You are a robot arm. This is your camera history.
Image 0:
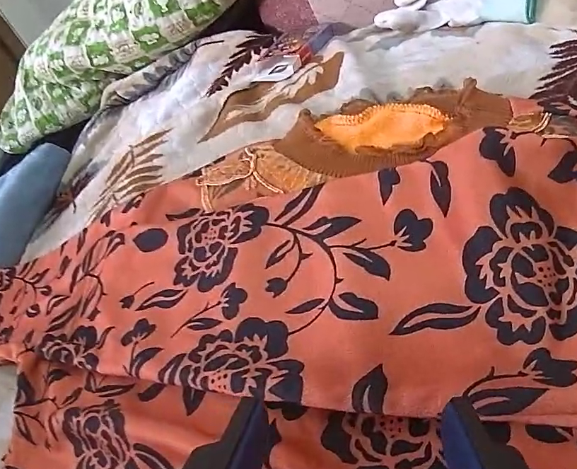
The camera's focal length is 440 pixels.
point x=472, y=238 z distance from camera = 184 millimetres
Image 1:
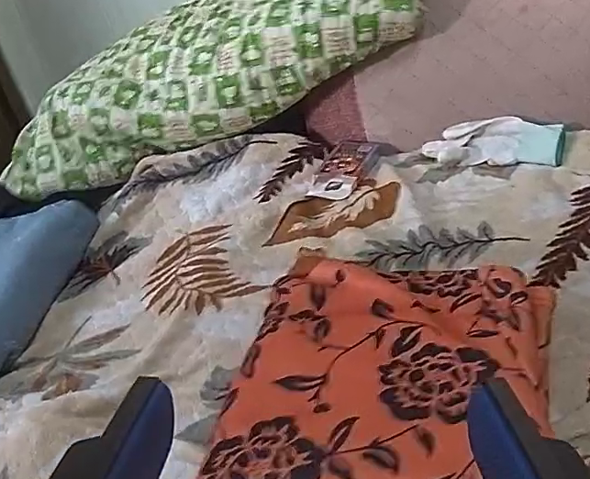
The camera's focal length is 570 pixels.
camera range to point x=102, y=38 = 1198 millimetres
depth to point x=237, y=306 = 550 millimetres
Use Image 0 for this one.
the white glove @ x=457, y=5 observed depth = 378 millimetres
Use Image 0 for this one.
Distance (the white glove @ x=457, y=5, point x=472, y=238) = 321 millimetres
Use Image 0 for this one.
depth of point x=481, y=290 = 170 millimetres
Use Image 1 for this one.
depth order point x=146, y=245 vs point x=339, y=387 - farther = point x=146, y=245
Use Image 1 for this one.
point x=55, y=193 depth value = 760 millimetres
